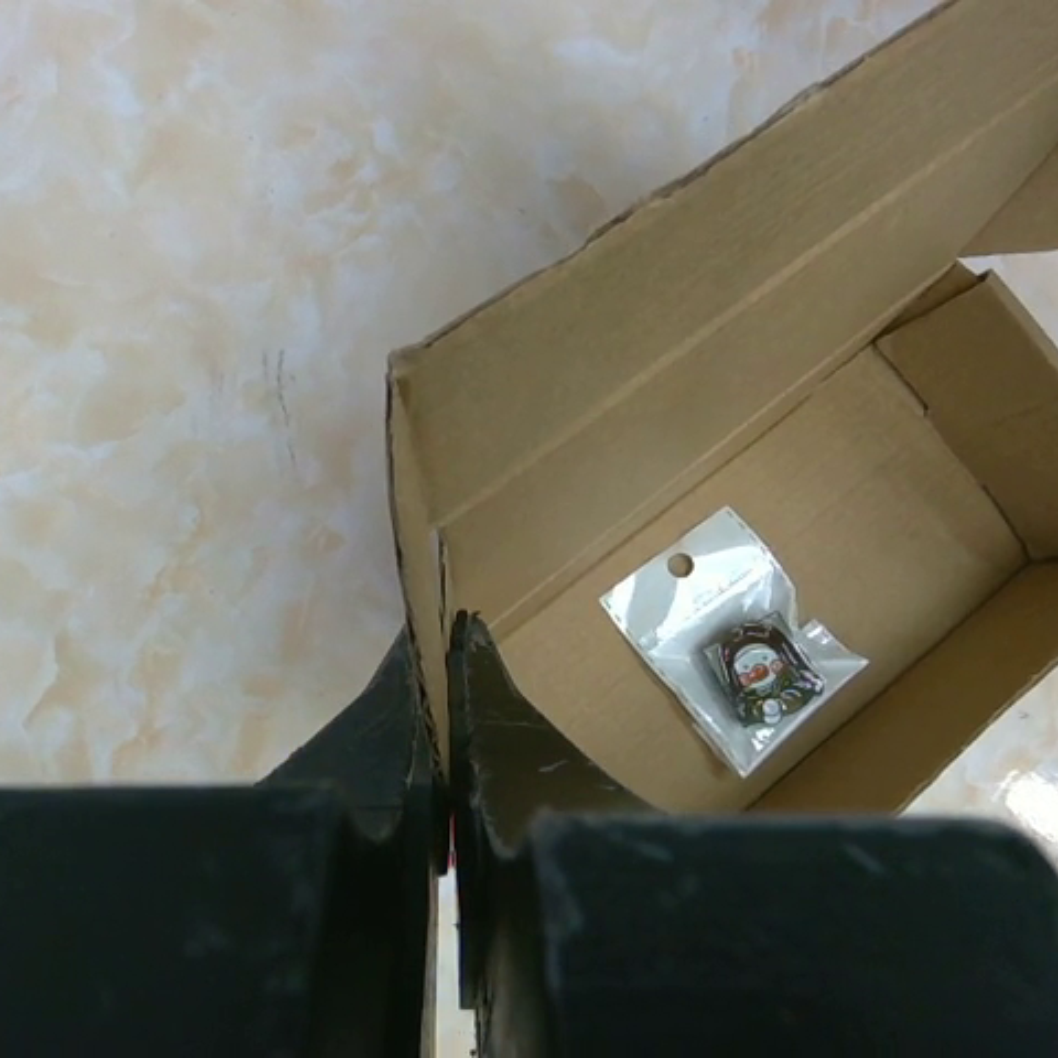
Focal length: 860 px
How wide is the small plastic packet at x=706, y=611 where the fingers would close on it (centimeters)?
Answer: roughly 6.3 centimeters
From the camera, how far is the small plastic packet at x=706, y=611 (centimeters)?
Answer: Somewhere near 26.0 centimeters.
